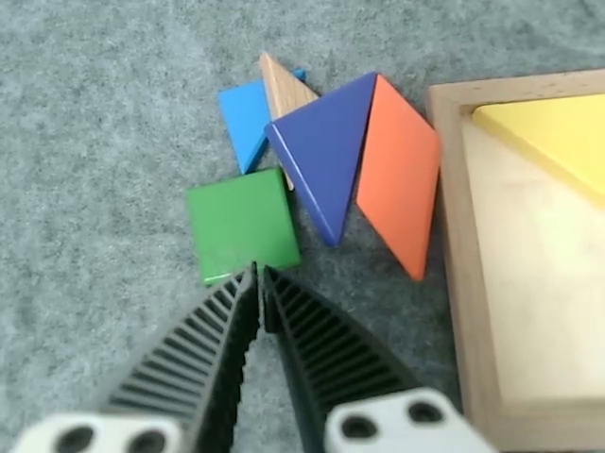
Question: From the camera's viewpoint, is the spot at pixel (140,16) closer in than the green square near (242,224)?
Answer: nope

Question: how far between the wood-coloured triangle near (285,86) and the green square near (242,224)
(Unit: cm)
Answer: 5.0

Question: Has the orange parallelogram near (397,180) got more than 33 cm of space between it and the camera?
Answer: nope

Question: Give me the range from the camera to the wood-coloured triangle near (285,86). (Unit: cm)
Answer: 14.8

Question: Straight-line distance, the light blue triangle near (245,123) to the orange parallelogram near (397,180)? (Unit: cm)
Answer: 5.9

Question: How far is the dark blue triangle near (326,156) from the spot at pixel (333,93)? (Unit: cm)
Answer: 2.3

